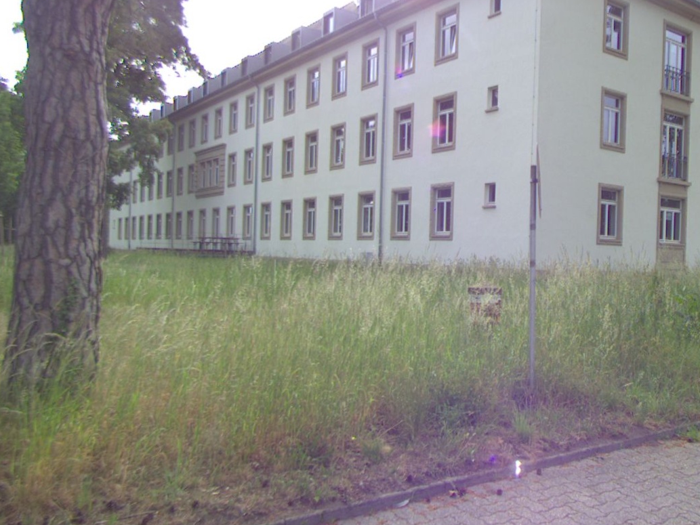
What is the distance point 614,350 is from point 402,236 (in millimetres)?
23628

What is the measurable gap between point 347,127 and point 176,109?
26.6 m

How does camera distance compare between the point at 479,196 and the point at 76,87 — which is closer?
the point at 76,87

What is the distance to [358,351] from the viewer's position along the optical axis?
5.63m

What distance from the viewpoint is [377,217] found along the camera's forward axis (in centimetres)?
3131

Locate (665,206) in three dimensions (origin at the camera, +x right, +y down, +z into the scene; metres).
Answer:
(13.19, -2.24, 26.60)

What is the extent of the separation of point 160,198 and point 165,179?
2.01 m

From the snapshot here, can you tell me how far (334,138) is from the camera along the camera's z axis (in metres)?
35.3

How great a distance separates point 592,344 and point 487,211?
18.3 m

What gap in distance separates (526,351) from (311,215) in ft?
106

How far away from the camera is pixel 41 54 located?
4.67 meters

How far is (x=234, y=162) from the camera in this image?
46.9 meters

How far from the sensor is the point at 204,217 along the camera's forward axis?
51.9 m

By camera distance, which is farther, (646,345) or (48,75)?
(646,345)

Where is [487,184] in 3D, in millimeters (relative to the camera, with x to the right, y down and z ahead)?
(5207, -2824, 24868)

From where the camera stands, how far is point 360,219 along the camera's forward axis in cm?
3277

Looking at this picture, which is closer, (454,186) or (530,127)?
(530,127)

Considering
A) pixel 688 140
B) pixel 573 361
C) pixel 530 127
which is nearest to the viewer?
pixel 573 361

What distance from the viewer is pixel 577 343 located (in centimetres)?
611

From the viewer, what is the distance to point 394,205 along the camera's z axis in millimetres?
30196

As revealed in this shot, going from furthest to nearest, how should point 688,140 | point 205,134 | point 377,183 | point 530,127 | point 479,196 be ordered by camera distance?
1. point 205,134
2. point 377,183
3. point 688,140
4. point 479,196
5. point 530,127

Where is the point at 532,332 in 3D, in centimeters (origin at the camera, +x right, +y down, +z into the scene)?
(148, 55, 530)

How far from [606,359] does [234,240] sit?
40.2m
